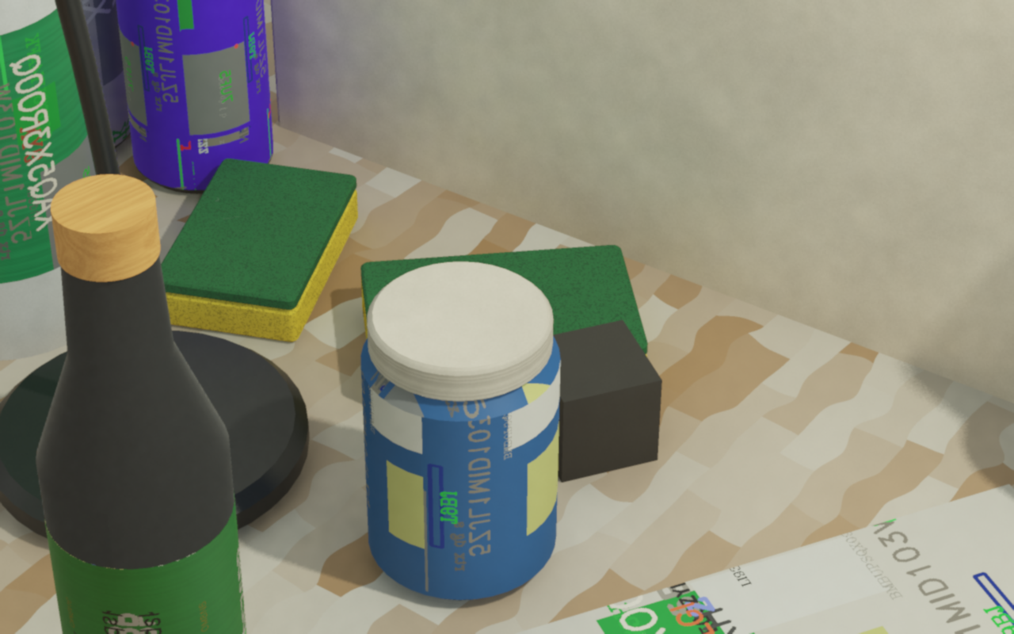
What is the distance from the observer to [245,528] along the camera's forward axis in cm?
90.3

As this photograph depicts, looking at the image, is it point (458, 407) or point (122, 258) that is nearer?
point (122, 258)

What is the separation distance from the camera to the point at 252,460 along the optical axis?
90.8cm

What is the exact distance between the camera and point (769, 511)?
0.912 meters

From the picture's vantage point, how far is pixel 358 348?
0.993m

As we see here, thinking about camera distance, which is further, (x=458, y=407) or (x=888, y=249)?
(x=888, y=249)

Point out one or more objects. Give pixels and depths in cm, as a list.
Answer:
- block (605, 402): 90.8 cm
- bottle (131, 438): 69.8 cm

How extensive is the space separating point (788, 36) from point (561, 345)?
0.503ft

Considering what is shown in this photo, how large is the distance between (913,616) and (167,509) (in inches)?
11.95

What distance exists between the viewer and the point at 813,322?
1.004m

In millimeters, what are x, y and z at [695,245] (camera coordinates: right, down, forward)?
(83, -31, 1020)

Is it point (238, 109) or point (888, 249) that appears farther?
point (238, 109)

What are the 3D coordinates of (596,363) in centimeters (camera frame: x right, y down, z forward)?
(3.5, 1.8, 92.0)

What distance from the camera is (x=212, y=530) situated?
0.727m

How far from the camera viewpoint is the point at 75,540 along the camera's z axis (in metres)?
0.718

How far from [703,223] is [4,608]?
34.1 cm

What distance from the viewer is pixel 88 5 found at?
3.470 feet

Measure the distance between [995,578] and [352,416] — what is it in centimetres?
26.6
